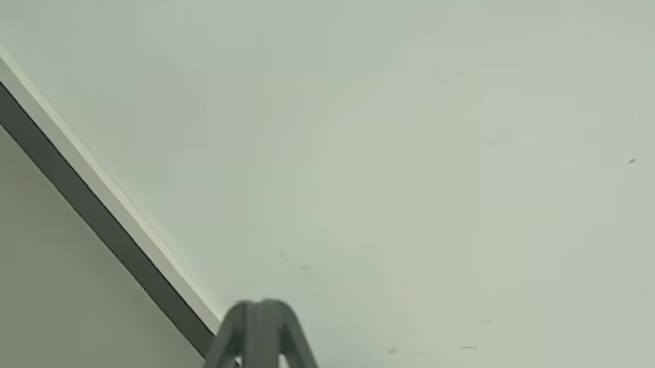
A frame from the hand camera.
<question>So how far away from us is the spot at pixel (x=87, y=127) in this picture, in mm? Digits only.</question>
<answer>676</answer>
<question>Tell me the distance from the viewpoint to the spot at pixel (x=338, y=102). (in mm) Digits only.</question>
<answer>643</answer>
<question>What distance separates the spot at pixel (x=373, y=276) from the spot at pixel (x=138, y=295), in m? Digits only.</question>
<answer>0.318</answer>
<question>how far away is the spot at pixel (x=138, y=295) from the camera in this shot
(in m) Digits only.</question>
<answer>0.774</answer>
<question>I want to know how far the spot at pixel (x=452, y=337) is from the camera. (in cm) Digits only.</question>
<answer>77.3</answer>
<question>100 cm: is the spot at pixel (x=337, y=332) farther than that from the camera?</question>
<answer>Nope.</answer>
